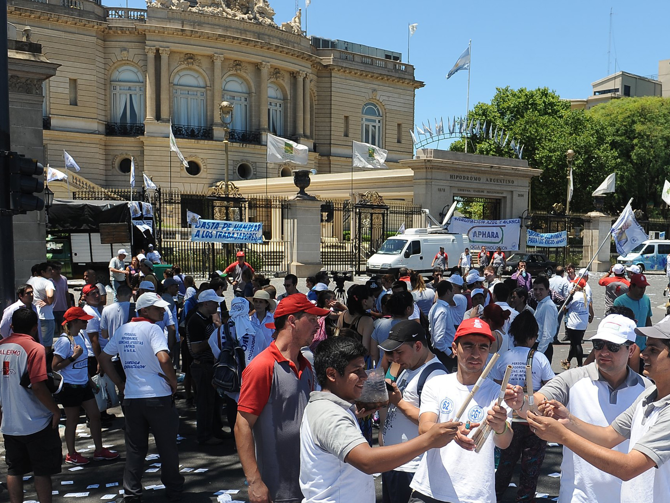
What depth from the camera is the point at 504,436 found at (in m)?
3.24

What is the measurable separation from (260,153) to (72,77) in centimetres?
1309

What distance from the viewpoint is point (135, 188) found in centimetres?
4354

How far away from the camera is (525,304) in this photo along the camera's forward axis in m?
8.44

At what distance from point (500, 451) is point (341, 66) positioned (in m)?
49.8

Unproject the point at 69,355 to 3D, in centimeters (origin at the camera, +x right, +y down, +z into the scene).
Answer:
(-256, 101, 644)

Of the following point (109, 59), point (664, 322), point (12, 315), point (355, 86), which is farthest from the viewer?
point (355, 86)

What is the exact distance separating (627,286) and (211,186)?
3833 centimetres

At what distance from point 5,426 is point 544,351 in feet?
19.0

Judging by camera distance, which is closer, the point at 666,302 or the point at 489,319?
the point at 489,319

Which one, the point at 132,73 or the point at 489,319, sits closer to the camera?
the point at 489,319

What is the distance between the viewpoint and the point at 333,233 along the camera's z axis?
1418 inches

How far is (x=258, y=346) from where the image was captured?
710cm

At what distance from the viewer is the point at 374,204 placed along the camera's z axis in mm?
31230

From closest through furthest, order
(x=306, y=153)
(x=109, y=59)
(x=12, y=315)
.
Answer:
(x=12, y=315)
(x=306, y=153)
(x=109, y=59)

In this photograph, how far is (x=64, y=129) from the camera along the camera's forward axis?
4289 cm

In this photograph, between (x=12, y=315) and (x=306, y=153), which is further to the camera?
(x=306, y=153)

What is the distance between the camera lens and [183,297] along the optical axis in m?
11.6

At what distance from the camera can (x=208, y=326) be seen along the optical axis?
25.3ft

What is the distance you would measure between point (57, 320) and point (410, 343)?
9.79 meters

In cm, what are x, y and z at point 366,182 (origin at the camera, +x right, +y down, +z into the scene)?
(174, -377, 3588)

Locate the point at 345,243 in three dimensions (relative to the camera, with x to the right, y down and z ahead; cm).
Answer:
(53, -41, 3265)

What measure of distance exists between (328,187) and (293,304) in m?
35.0
